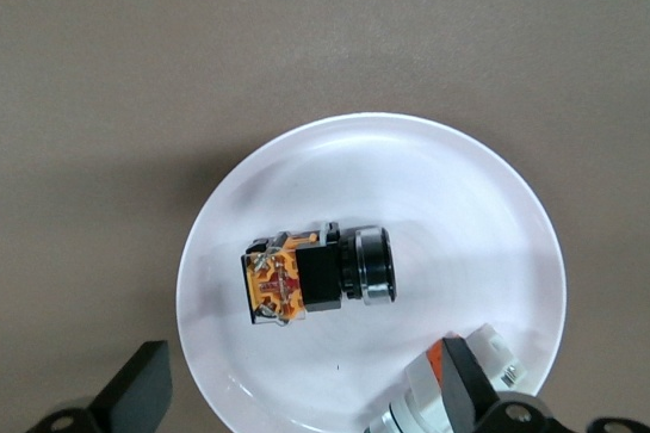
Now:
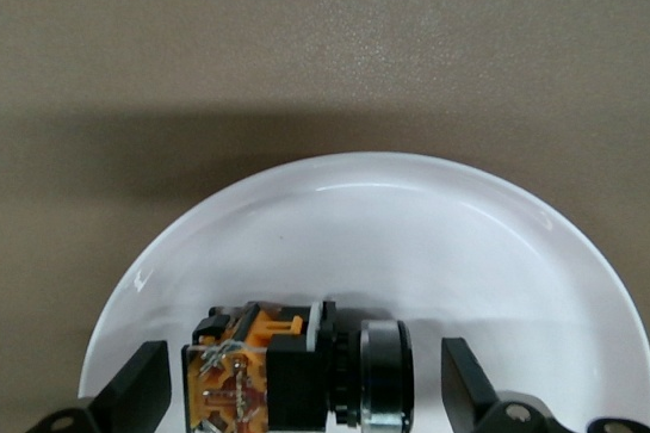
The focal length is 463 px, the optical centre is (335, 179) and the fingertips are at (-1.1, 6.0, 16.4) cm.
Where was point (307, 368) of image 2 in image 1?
[323, 258]
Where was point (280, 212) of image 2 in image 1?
[293, 166]
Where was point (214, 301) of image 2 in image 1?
[254, 236]
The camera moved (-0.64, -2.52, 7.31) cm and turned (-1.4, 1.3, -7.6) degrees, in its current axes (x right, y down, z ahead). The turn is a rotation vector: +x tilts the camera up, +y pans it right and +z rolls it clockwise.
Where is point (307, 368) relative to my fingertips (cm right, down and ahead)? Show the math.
Same point in image 1: (323, 258)
Lens distortion: small
Corrected for the turn = (323, 258) rotated by (1.4, -1.3, 7.6) degrees = (303, 244)
Parallax in y = 244 − 368 = -124 px
Pixels from centre = 244 − 179 = 65 px
Depth = (focal length × move down − pixels from centre × move ahead) / parallax = (463 × (-2.52) − 65 × 7.31) / (-124) = (-1166.76 − 475.15) / (-124) = -1641.91 / (-124) = 13.2 cm
Right of the camera = (x − centre x) × depth / focal length = (307 − 335) × 13.2 / 463 = -0.8 cm
Down from the camera = (y − centre y) × depth / focal length = (368 − 179) × 13.2 / 463 = 5.4 cm
Offset = (right, down, depth) − fingertips = (-0.8, 5.4, 13.2) − (-1.1, 6.0, 16.4) = (0.3, -0.6, -3.2) cm
Would closing now pinch that exact spot? maybe
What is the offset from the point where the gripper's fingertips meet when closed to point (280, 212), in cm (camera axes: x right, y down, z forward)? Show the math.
Same point in image 1: (293, 166)
Lens distortion: small
Corrected for the turn = (293, 166) rotated by (1.4, -1.3, 7.6) degrees = (285, 148)
Parallax in y = 148 − 212 = -64 px
Pixels from centre = 148 − 179 = -31 px
Depth = (focal length × move down − pixels from centre × move ahead) / parallax = (463 × (-2.52) − (-31) × 7.31) / (-64) = (-1166.76 − (-226.61)) / (-64) = -940.15 / (-64) = 14.7 cm
Right of the camera = (x − centre x) × depth / focal length = (280 − 335) × 14.7 / 463 = -1.7 cm
Down from the camera = (y − centre y) × depth / focal length = (212 − 179) × 14.7 / 463 = 1.0 cm
Offset = (right, down, depth) − fingertips = (-1.7, 1.0, 14.7) − (-1.1, 6.0, 16.4) = (-0.6, -5.0, -1.7) cm
Would closing now pinch that exact spot? no
